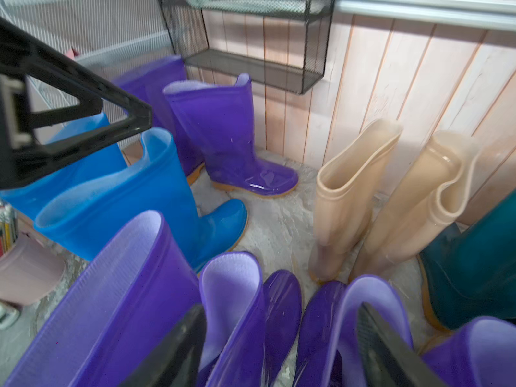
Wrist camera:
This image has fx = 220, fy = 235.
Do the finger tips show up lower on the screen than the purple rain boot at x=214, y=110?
Yes.

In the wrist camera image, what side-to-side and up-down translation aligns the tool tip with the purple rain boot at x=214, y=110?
Correction is 13.4 cm left and 3.3 cm up.

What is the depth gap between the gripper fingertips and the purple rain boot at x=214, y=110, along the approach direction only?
37.4 cm from the fingertips.

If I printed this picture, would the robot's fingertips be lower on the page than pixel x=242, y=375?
No.

